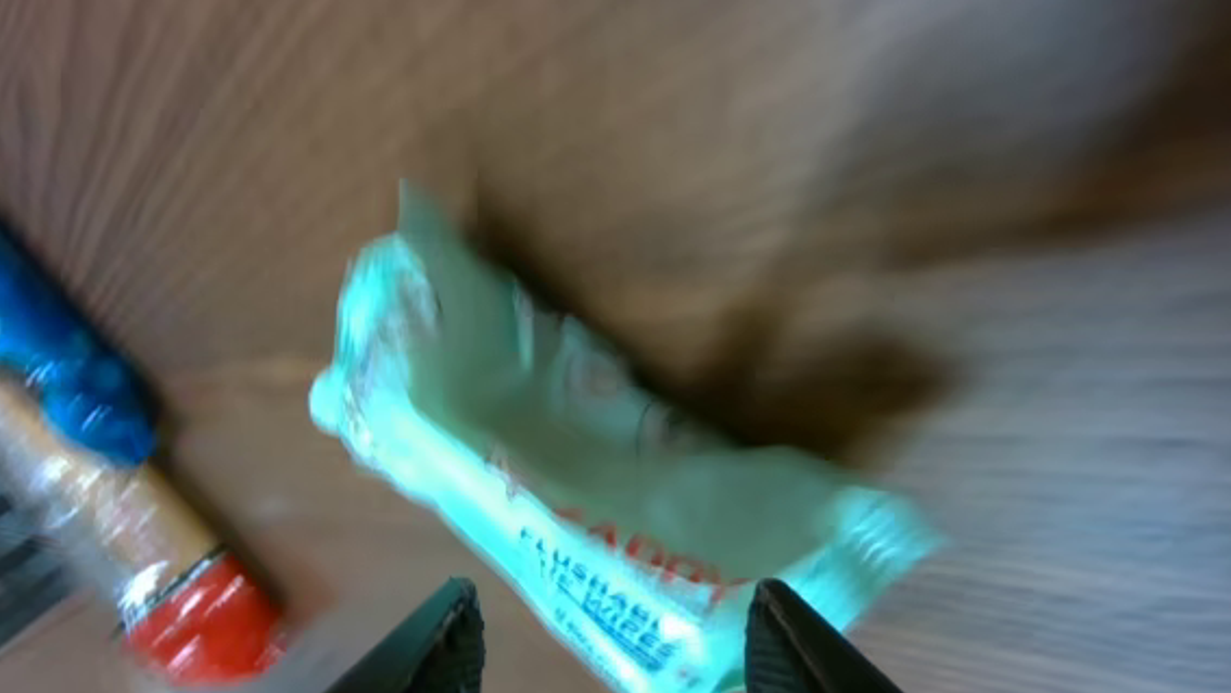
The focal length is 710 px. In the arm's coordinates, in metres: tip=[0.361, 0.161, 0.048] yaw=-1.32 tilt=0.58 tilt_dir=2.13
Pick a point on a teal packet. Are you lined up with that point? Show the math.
Teal packet: pixel (632, 520)
Going straight down, the gripper lands at: (770, 398)
Offset right in the image ≈ -0.009 m
Offset up in the image ≈ -0.008 m
Image right, in the arm's axes = (cos(yaw), sin(yaw)) = (cos(-1.32), sin(-1.32)) = (0.248, -0.969)
Image up, in the arm's axes = (-sin(yaw), cos(yaw)) = (0.969, 0.248)
Move = offset right × image right + offset up × image up = -0.009 × (0.248, -0.969) + (-0.008) × (0.969, 0.248) = (-0.010, 0.007) m
Target = tip + move = (0.361, 0.161) + (-0.010, 0.007) = (0.351, 0.168) m
Distance to move = √((-0.010)² + 0.007²) = 0.012 m
Lined up (within 0.02 m)? 0.012 < 0.02, so yes
